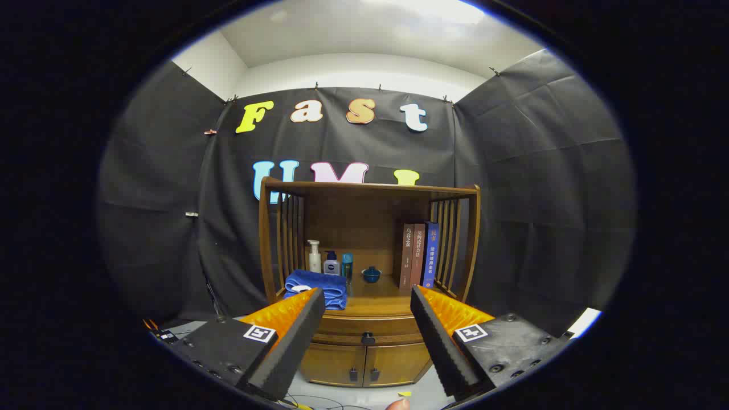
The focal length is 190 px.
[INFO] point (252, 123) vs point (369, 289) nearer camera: point (369, 289)
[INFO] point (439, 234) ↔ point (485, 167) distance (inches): 28.3
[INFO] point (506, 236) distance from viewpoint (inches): 30.4
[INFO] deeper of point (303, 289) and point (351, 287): point (351, 287)
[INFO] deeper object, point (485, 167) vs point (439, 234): point (485, 167)
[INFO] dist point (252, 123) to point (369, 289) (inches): 55.3
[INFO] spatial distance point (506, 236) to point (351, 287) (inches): 32.0
